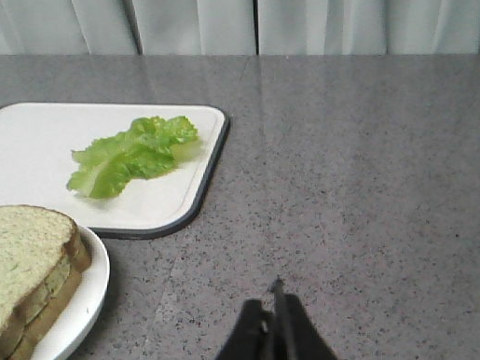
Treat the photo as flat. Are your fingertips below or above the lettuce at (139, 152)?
Below

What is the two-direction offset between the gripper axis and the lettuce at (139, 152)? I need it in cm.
Left by 13.4 centimetres, down by 4.3 centimetres

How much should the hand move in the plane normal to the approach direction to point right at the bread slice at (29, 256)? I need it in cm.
Left by 17.8 centimetres, down by 8.3 centimetres

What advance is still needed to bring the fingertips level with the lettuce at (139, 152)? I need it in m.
Approx. 0.367 metres

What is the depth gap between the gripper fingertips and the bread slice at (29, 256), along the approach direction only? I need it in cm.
Approx. 20.8 centimetres

